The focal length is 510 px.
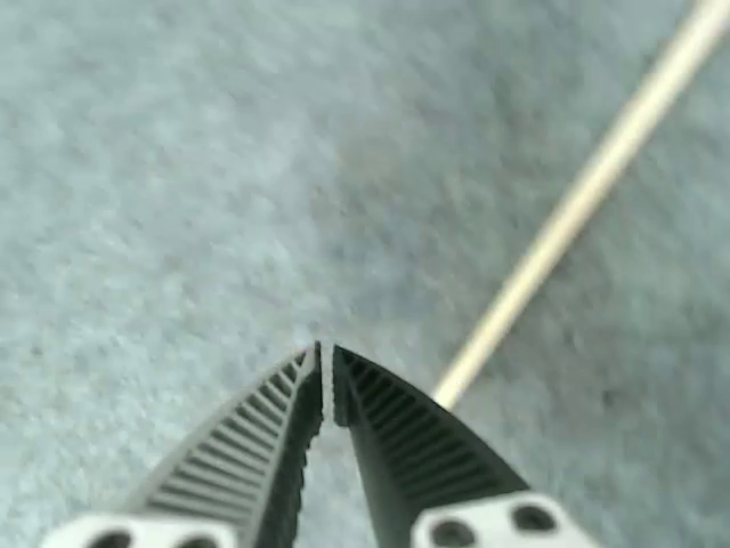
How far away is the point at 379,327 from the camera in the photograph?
16.1 centimetres

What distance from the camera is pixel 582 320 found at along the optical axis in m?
0.144

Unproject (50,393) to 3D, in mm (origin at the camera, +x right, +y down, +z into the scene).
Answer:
(-120, 45, 198)

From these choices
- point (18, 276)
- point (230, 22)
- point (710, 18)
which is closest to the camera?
point (710, 18)

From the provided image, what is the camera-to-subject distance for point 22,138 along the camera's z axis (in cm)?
20.7

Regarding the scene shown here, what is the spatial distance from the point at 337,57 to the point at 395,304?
82mm

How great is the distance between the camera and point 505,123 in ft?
0.498

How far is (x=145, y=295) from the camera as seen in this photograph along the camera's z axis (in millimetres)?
187

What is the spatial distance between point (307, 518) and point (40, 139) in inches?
6.89

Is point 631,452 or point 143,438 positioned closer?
point 631,452

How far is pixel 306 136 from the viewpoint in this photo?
17.0 cm

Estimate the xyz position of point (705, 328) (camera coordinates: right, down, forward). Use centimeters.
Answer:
(9.0, 1.4, 13.5)

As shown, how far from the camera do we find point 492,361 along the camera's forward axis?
0.151 m

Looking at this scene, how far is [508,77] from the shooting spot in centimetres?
15.2

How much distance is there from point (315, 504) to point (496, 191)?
11.2cm

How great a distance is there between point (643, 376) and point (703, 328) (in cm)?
1.9

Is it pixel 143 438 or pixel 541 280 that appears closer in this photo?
pixel 541 280

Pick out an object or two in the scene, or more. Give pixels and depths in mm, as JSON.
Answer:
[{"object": "loose chopstick", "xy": [569, 228], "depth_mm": 146}]
